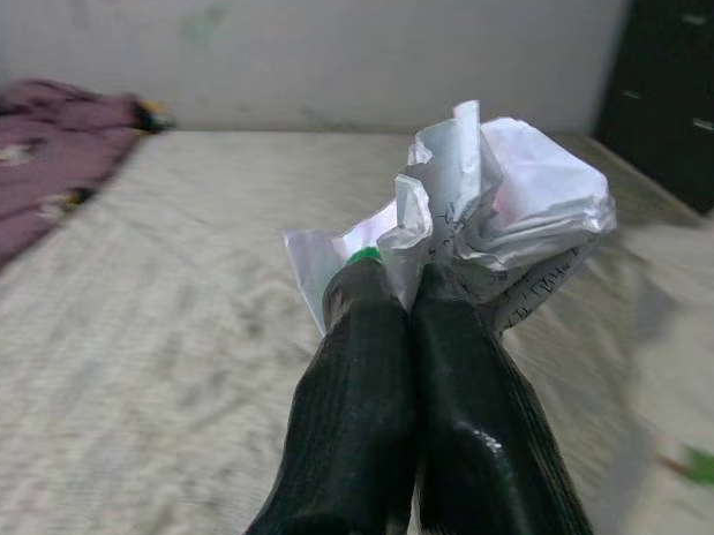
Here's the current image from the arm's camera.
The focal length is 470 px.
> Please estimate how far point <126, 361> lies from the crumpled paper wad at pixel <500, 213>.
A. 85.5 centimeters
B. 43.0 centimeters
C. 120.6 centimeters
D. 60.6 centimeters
D
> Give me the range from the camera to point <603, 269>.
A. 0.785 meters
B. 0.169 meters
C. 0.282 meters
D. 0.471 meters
A
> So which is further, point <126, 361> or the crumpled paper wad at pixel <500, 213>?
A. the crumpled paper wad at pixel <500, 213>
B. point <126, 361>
B
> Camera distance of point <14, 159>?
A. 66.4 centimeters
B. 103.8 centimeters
B
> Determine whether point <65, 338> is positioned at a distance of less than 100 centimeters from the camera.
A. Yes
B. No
A
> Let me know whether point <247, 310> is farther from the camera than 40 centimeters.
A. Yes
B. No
A
